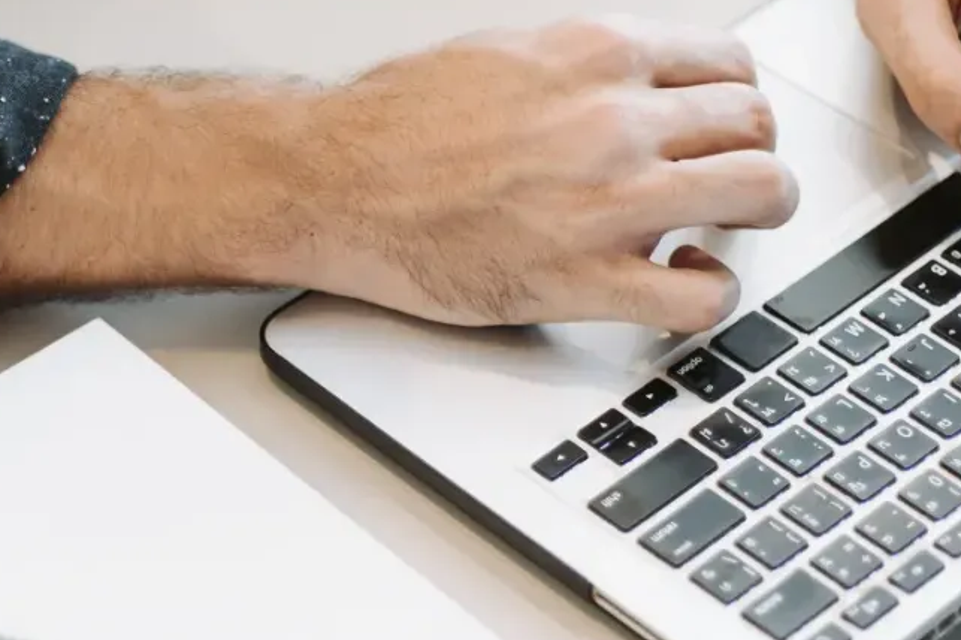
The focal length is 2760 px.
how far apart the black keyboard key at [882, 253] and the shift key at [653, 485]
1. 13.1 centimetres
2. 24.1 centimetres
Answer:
1. 13.1 centimetres
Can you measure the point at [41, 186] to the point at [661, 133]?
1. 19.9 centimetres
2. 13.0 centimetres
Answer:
1. 19.9 centimetres
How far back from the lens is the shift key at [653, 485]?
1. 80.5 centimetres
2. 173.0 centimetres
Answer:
1. 80.5 centimetres
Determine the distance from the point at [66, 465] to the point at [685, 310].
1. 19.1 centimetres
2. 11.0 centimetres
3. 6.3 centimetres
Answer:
1. 19.1 centimetres
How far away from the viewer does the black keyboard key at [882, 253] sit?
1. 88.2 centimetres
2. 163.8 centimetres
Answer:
1. 88.2 centimetres
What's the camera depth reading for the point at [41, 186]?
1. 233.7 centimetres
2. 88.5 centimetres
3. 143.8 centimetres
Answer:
2. 88.5 centimetres
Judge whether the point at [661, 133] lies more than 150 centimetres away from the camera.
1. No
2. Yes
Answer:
1. No
